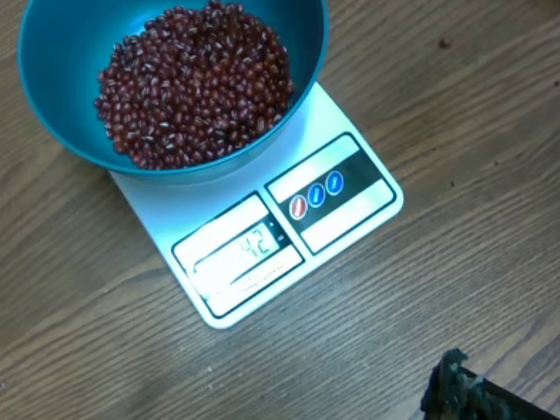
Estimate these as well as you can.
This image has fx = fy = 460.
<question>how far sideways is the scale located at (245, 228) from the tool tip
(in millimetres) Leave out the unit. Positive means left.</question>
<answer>-21</answer>
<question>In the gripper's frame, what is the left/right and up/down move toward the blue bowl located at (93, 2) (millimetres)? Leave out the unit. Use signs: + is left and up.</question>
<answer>+77, +69</answer>
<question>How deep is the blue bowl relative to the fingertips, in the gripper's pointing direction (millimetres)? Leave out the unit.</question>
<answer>254</answer>
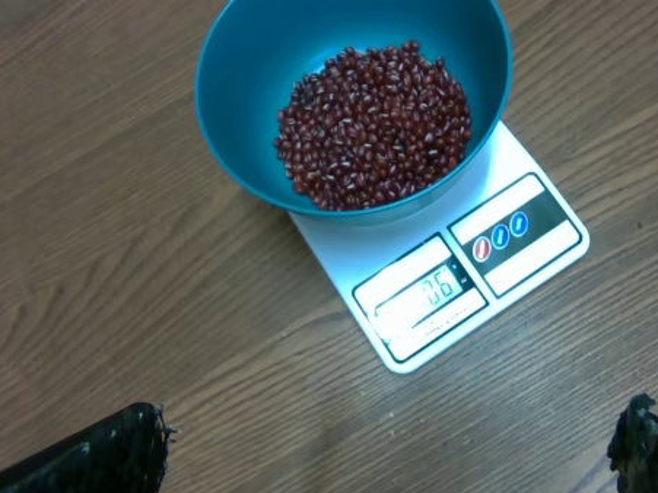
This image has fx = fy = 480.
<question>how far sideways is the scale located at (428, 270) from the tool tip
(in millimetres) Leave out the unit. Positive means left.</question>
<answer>-21</answer>
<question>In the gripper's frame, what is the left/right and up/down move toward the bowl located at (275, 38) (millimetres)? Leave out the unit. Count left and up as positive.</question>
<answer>+76, +69</answer>
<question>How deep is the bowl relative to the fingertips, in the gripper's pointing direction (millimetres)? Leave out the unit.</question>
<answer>256</answer>
